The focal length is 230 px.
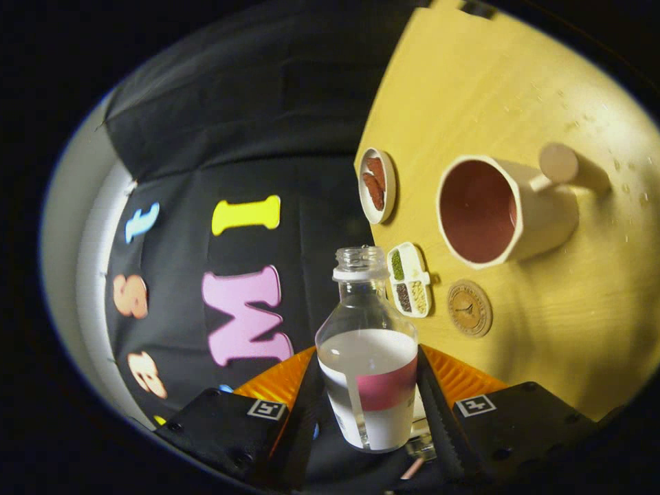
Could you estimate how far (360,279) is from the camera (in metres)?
0.11

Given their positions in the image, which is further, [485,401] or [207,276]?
[207,276]

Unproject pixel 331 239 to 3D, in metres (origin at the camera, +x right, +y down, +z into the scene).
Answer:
(0.005, -0.033, 0.810)

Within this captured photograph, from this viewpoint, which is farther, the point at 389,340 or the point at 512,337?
the point at 512,337

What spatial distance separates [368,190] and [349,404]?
2.255 feet

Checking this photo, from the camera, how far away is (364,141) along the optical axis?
0.77 metres

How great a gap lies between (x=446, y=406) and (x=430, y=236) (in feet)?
1.28

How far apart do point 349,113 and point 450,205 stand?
3.170 ft

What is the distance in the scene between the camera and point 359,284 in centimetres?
11.6

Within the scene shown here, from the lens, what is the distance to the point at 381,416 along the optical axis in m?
0.10

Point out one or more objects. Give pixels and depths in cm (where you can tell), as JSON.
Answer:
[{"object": "small round white dish", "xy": [377, 185], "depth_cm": 61.1}, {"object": "white cup", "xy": [502, 209]}, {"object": "round brown coaster", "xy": [468, 309], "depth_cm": 28.9}, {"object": "small divided white tray", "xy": [409, 279], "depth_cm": 46.8}, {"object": "wooden table", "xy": [579, 330]}]

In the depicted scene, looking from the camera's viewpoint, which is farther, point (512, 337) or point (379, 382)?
point (512, 337)

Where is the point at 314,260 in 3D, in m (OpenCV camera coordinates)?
(-0.054, 0.049, 0.769)

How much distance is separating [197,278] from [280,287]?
1.116 ft

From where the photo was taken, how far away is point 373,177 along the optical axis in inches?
25.25

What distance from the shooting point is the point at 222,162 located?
1.04 m

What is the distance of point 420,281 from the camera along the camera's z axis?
421mm

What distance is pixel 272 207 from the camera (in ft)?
2.91
